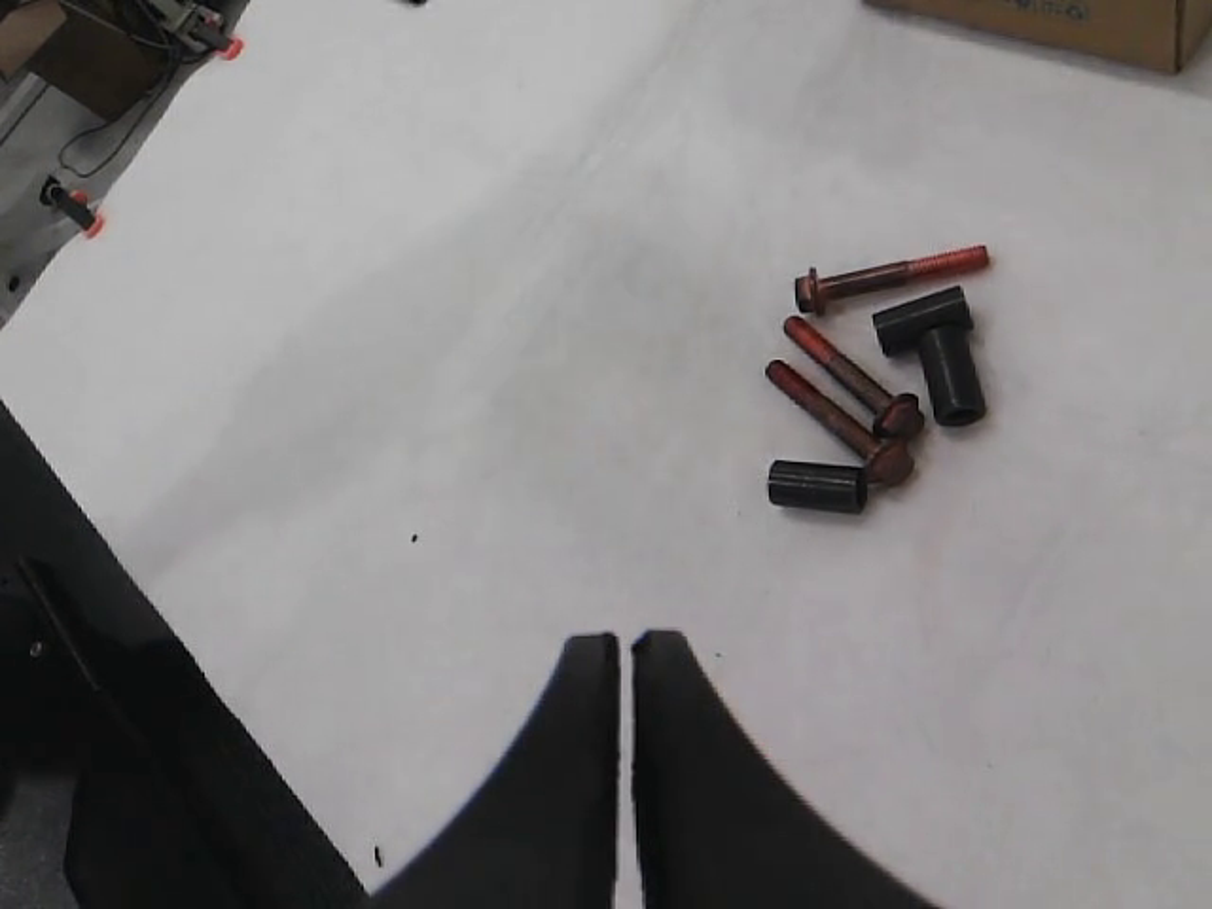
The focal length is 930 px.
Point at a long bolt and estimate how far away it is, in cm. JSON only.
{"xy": [819, 292], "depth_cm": 38.1}
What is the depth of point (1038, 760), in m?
0.293
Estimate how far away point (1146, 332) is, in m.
0.328
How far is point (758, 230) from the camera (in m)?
0.417
